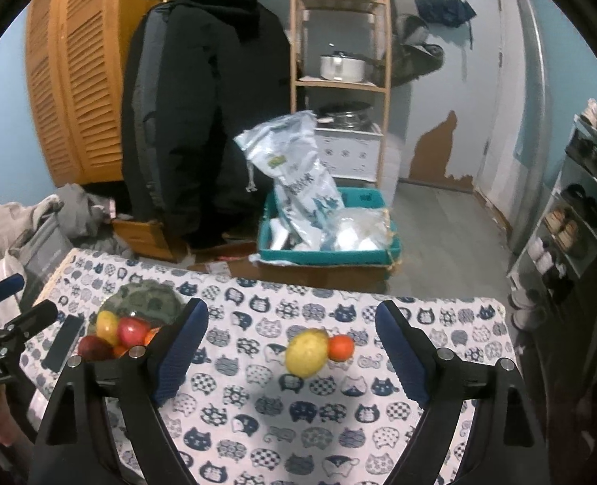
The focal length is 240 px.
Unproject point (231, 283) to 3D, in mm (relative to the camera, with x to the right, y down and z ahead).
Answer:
(-127, 79, 451)

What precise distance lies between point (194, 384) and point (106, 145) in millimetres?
851

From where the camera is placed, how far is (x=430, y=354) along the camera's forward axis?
2.84 inches

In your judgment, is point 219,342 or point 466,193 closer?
point 219,342

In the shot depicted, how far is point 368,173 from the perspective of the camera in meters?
0.751

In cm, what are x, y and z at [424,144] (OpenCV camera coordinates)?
(85.2, -65.1, 138.9)

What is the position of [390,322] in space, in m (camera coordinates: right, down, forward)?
(0.040, 0.034, 0.097)

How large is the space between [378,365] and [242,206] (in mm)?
554

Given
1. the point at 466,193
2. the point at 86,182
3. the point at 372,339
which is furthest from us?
the point at 466,193

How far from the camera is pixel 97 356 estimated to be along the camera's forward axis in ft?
0.859

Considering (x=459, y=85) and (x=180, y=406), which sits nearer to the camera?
(x=180, y=406)

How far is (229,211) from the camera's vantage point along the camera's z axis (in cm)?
73.2

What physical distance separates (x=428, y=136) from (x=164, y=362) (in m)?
1.736

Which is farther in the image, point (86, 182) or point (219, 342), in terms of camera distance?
point (86, 182)

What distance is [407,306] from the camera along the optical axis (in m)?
0.408

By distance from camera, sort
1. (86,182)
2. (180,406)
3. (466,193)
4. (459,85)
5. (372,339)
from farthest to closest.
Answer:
(466,193) > (459,85) > (86,182) > (372,339) > (180,406)

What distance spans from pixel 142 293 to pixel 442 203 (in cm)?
165.3

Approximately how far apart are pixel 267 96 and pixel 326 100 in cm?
37.4

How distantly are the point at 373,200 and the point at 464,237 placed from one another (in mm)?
816

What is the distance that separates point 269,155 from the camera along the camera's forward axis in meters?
0.534

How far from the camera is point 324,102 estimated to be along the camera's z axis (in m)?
0.880

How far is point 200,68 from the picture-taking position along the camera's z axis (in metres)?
0.454

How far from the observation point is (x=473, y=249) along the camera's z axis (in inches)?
42.31
